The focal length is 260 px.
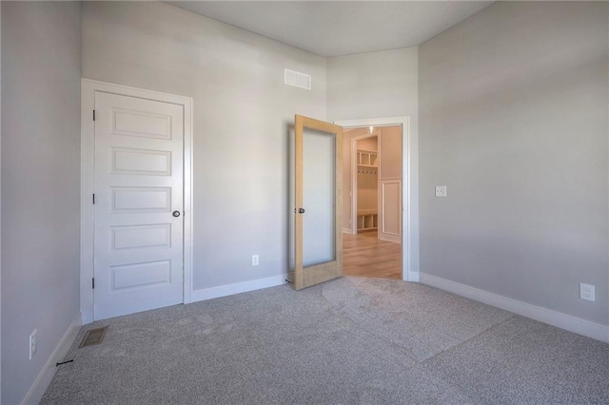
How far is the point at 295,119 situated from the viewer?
294 centimetres

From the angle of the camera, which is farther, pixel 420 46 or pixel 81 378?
pixel 420 46

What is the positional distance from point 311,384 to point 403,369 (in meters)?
0.59

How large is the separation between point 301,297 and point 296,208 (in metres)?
0.97

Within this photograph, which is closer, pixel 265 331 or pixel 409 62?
pixel 265 331

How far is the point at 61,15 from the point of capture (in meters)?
1.81

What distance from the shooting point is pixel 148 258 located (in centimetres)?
249

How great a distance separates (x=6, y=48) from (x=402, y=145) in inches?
133

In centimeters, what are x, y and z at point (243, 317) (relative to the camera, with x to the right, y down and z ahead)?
(-55, 103, 233)

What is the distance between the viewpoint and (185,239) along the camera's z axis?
2621 millimetres

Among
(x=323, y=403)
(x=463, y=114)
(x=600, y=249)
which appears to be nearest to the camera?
(x=323, y=403)

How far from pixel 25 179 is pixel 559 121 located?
367 cm

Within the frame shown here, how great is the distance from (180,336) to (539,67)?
3736mm

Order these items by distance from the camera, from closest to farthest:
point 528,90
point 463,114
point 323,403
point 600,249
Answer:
point 323,403 → point 600,249 → point 528,90 → point 463,114

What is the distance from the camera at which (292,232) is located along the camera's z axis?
3305mm

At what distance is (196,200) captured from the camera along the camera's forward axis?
268 cm

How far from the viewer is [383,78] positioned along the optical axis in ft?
11.1

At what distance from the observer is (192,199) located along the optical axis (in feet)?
8.71

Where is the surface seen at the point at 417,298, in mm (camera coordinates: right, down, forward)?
(1195, 1024, 2742)

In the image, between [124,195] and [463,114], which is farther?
[463,114]

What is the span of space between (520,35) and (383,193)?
4.23 meters

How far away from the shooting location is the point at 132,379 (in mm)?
1535

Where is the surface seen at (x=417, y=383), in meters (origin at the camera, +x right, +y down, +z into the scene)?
(0.65, 1.04, 1.49)
